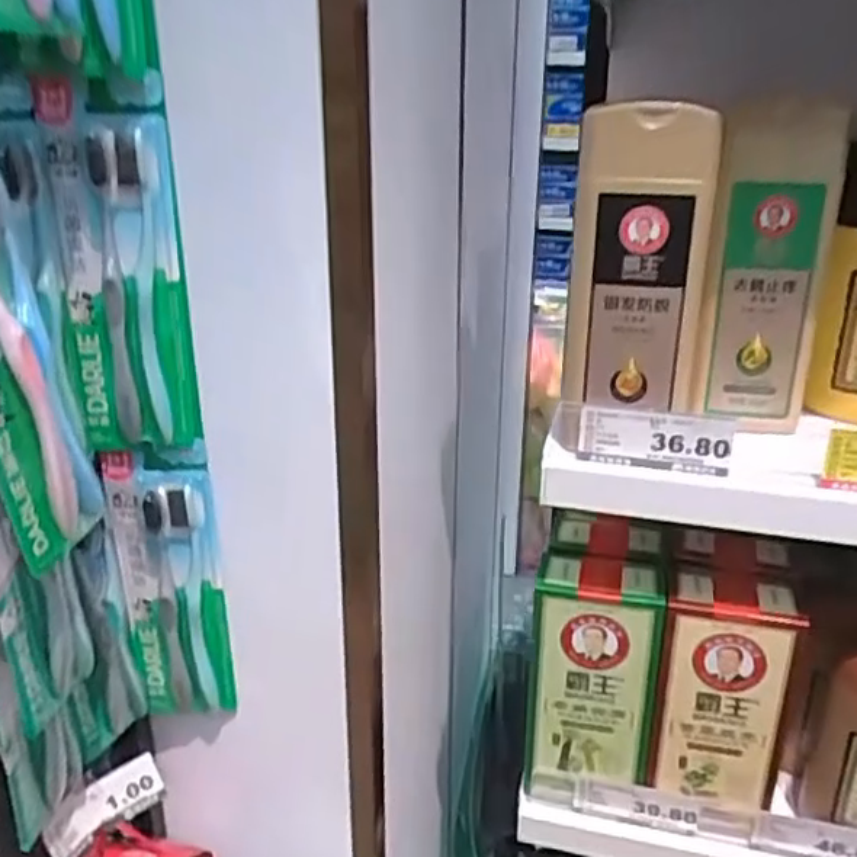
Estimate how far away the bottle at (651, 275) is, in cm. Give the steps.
Edges: (655, 101), (626, 408)
Physical size ≈ 19.2 cm
Size in pixels = sqrt((655 - 626)^2 + (408 - 101)^2) = 308 px
Focal length ≈ 860 px
Distance from the camera = focal length * physical size / size in pixels = 860 * 19.2 / 308 = 53.6 cm
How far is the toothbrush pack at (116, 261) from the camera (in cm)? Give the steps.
Edges: (101, 114), (142, 444)
Physical size ≈ 20.2 cm
Size in pixels = sqrt((142 - 101)^2 + (444 - 114)^2) = 333 px
Distance from the camera = focal length * physical size / size in pixels = 860 * 20.2 / 333 = 52.2 cm
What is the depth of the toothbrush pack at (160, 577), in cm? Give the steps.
Edges: (153, 453), (186, 711)
Physical size ≈ 18.7 cm
Size in pixels = sqrt((186 - 153)^2 + (711 - 453)^2) = 260 px
Distance from the camera = focal length * physical size / size in pixels = 860 * 18.7 / 260 = 61.9 cm
